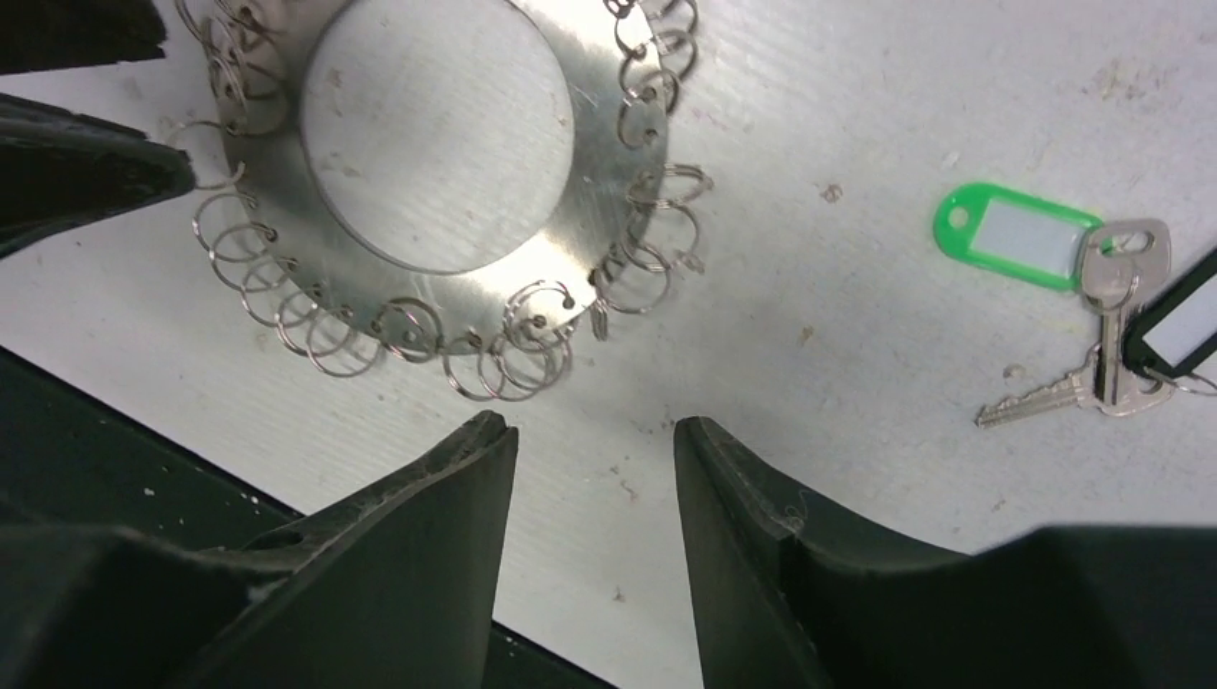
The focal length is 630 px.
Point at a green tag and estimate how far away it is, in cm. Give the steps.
Location: (1003, 230)
Edges: (938, 211), (1078, 254)
Size in the image = √((1078 - 938)² + (254 - 211)²) = 146 px
Actual size ≈ 4.1 cm
Depth = focal length · actual size / size in the image = 630 · 4.1 / 146 = 17.7 cm
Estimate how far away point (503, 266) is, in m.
0.20
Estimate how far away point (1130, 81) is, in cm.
16.2
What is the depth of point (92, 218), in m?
0.12
